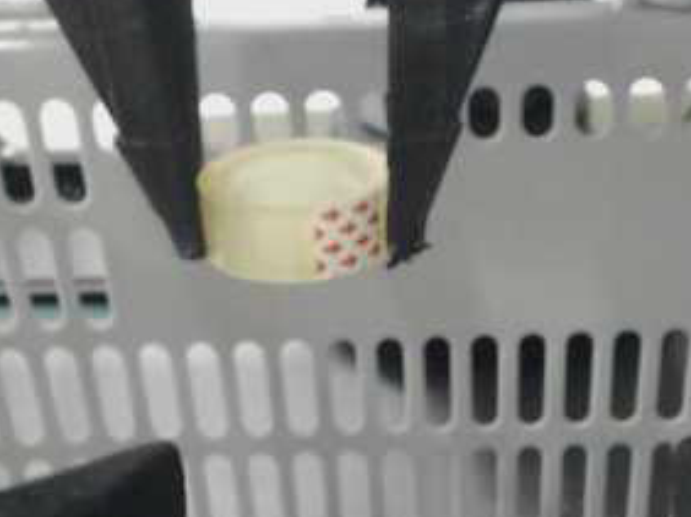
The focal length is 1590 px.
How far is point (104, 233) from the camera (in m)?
0.385
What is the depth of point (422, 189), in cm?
26.0
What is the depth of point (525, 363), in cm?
38.1
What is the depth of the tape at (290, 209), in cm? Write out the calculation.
Actual span ≈ 3.0 cm
Opposite edges: (202, 209), (383, 209)
Span in pixels = 383 - 202 = 181 px
Depth = focal length * actual span / span in pixels = 1590 * 3.0 / 181 = 26.4 cm
